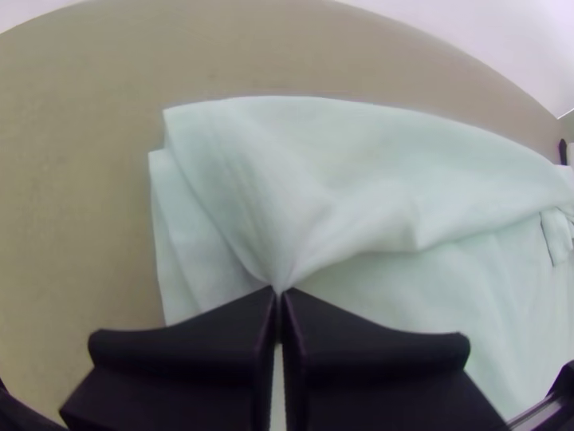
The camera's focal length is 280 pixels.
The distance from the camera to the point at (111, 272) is 5 in.
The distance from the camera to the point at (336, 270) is 6 in.
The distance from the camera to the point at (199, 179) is 5 in.
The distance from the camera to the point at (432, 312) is 6 in.
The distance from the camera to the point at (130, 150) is 5 in.
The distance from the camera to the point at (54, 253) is 4 in.
